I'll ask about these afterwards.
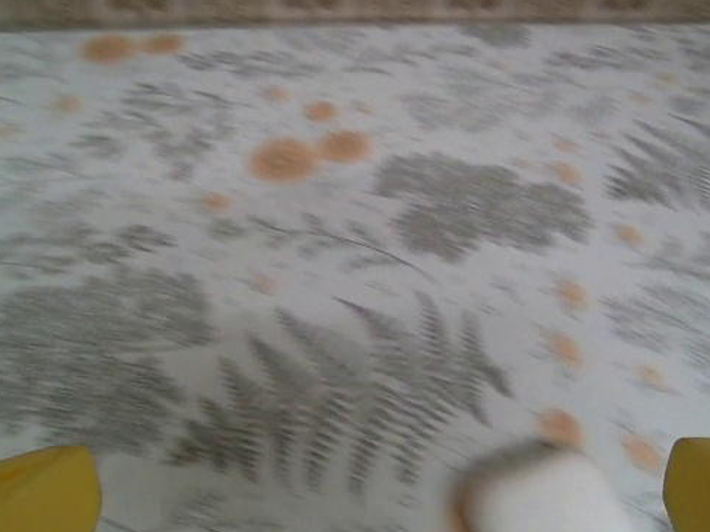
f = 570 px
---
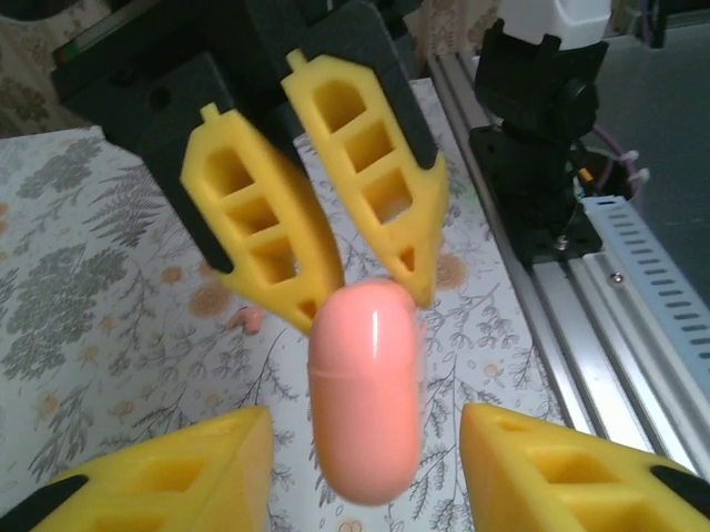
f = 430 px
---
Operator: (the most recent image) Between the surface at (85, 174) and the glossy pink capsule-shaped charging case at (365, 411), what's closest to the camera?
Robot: the glossy pink capsule-shaped charging case at (365, 411)
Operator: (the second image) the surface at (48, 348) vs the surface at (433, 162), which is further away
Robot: the surface at (48, 348)
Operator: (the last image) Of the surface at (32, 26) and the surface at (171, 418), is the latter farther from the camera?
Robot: no
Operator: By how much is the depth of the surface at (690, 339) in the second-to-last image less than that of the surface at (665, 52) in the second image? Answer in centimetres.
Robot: 28.5 cm
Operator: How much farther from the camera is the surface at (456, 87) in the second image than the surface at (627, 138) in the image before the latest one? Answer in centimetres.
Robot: 18.5 cm
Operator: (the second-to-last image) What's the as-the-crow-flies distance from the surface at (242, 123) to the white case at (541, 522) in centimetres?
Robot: 29.3 cm
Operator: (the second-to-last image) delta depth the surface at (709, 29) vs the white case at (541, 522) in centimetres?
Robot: 26.3 cm
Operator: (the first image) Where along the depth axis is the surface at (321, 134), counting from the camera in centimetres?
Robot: 37.4 cm
